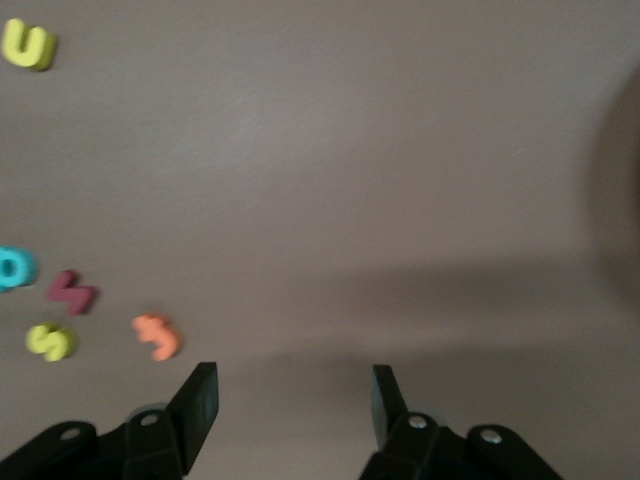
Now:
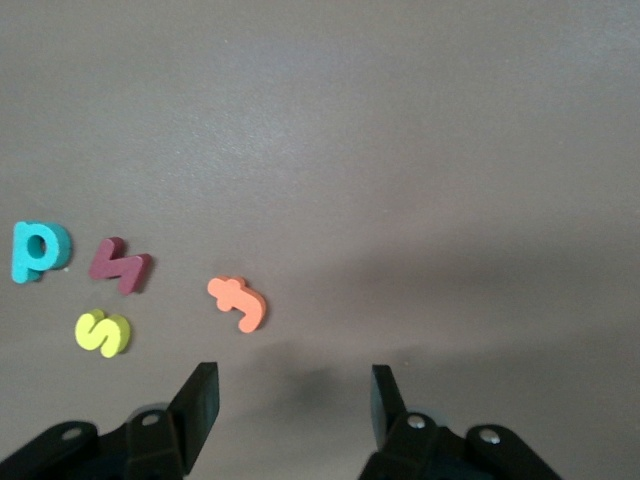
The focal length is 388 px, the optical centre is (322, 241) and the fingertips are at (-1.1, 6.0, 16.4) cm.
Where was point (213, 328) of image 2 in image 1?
[136, 352]
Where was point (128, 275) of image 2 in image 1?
[77, 301]
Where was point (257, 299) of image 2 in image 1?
[173, 335]
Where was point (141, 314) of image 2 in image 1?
[82, 332]
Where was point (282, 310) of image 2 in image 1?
[197, 343]
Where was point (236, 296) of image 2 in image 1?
[156, 332]
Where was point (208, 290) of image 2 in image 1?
[133, 325]
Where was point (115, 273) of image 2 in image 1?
[67, 298]
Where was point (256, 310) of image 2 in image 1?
[171, 343]
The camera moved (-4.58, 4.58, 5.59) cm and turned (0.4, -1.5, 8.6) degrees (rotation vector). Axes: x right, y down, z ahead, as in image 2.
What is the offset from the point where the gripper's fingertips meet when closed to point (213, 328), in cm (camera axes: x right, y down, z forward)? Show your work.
In image 1: (136, 352)
Lens distortion: small
Corrected for the turn = (136, 352) rotated by (-0.4, 1.5, -8.6) degrees = (167, 379)
Parallax in y = 379 - 328 = 51 px
Pixels from centre = 379 - 241 = 138 px
Depth = (focal length * move down - pixels from centre * move ahead) / parallax = (388 * 4.58 - 138 * 5.59) / 51 = (1777.04 - 771.42) / 51 = 1005.62 / 51 = 19.7 cm
Right of the camera = (x - centre x) * depth / focal length = (213 - 322) * 19.7 / 388 = -5.5 cm
Down from the camera = (y - centre y) * depth / focal length = (328 - 241) * 19.7 / 388 = 4.4 cm
Offset = (right, down, depth) - fingertips = (-5.5, 4.4, 19.7) - (-1.1, 6.0, 16.4) = (-4.4, -1.6, 3.3) cm
If I closed now, would that point be between the fingertips? no
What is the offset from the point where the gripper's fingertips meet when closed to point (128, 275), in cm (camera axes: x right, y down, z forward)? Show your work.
In image 1: (77, 301)
Lens distortion: small
Corrected for the turn = (77, 301) rotated by (-0.4, 1.5, -8.6) degrees = (102, 338)
Parallax in y = 338 - 275 = 63 px
Pixels from centre = 338 - 241 = 97 px
Depth = (focal length * move down - pixels from centre * move ahead) / parallax = (388 * 4.58 - 97 * 5.59) / 63 = (1777.04 - 542.23) / 63 = 1234.81 / 63 = 19.6 cm
Right of the camera = (x - centre x) * depth / focal length = (128 - 322) * 19.6 / 388 = -9.8 cm
Down from the camera = (y - centre y) * depth / focal length = (275 - 241) * 19.6 / 388 = 1.7 cm
Offset = (right, down, depth) - fingertips = (-9.8, 1.7, 19.6) - (-1.1, 6.0, 16.4) = (-8.7, -4.3, 3.2) cm
If I closed now, would that point be between the fingertips? no
